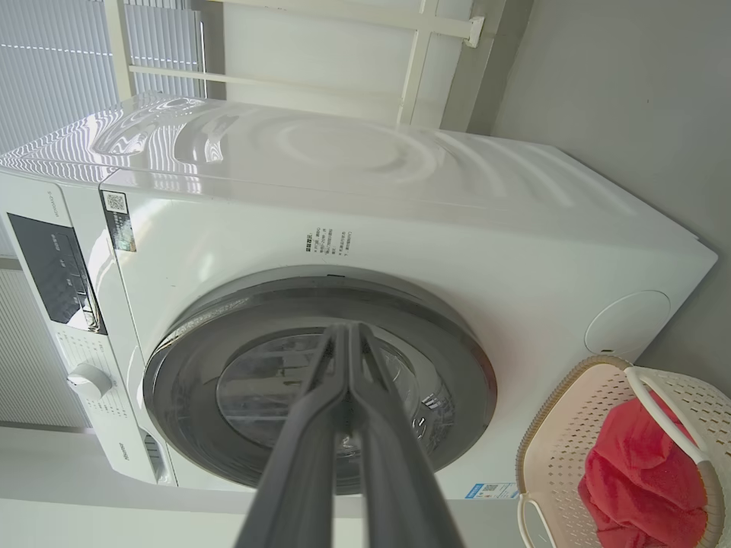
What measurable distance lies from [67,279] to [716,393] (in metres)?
0.740

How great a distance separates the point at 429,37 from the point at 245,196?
103.0 centimetres

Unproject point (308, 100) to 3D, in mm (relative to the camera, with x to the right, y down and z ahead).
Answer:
(-195, -569, 1259)

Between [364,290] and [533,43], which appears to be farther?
[533,43]

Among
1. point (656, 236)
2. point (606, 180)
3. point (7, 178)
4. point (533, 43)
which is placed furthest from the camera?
point (533, 43)

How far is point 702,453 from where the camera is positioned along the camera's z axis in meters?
0.319

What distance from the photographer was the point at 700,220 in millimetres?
510

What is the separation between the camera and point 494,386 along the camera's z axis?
487 mm

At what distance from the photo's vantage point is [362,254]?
0.409 metres

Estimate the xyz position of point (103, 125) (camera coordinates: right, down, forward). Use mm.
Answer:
(-369, -210, 504)

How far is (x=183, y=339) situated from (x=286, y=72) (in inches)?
42.68

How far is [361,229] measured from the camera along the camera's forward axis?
15.51 inches

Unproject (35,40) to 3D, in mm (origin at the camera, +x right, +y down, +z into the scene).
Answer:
(-1064, -761, 1130)

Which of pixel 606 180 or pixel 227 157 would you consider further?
pixel 606 180

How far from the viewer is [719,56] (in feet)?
1.682

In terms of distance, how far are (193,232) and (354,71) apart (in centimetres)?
105.0

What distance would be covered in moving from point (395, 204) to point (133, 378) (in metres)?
0.428

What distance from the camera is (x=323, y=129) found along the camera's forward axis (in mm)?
694

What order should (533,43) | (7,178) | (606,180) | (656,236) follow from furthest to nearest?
1. (533,43)
2. (606,180)
3. (656,236)
4. (7,178)

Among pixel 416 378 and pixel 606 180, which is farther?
pixel 606 180

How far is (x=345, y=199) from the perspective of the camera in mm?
413

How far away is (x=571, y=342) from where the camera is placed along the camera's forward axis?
0.501 metres

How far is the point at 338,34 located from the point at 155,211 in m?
1.051
